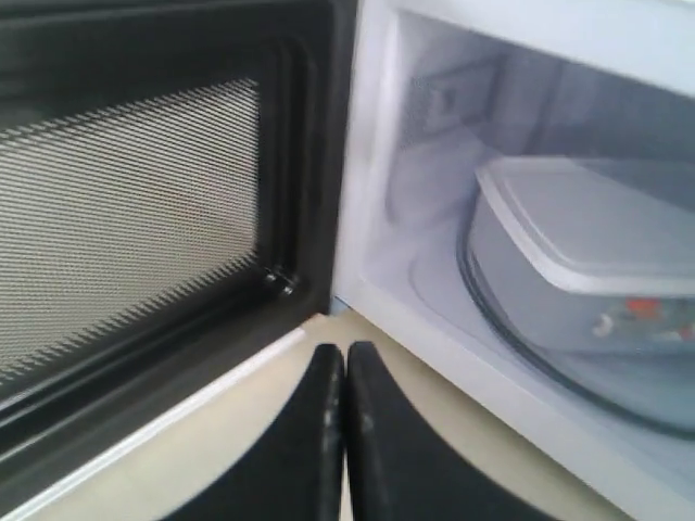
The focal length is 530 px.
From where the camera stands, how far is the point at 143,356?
0.28 meters

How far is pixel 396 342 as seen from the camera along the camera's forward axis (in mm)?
390

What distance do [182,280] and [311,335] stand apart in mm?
123

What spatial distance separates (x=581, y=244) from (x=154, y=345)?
245mm

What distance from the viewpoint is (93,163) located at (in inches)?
8.83

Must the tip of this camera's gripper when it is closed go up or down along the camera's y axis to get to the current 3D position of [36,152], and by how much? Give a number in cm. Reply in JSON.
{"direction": "up", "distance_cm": 6.4}

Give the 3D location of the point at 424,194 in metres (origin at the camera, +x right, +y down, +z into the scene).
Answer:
(0.064, -0.035, 0.433)

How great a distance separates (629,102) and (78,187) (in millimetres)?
440

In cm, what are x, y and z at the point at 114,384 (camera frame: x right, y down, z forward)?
(-11.5, 7.3, 26.8)

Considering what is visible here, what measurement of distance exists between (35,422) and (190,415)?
0.313 ft

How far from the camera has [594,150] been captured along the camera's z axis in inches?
19.55

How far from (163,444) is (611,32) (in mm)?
300

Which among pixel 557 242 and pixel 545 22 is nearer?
pixel 545 22

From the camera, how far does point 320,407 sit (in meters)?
0.09

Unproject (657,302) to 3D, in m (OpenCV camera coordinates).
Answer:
(0.171, 0.036, 0.297)

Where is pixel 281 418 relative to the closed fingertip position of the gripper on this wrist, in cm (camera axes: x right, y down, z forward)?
(-1.0, -0.3, -3.5)

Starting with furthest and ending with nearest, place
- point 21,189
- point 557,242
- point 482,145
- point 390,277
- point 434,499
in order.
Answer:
point 482,145
point 390,277
point 557,242
point 21,189
point 434,499

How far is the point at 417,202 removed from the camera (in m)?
0.42

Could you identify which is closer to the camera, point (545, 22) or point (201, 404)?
point (545, 22)

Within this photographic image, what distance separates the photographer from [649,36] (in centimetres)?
20.2

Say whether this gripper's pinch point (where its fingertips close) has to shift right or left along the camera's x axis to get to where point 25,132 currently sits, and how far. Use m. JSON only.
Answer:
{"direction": "left", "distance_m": 0.117}

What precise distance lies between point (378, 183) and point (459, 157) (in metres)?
0.15

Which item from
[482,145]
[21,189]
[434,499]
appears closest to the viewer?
[434,499]

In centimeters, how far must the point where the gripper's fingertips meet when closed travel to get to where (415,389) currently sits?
25.3

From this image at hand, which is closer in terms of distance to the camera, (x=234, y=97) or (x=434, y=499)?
(x=434, y=499)

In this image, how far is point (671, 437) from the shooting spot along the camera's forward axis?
29.2cm

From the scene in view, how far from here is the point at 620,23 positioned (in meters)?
0.21
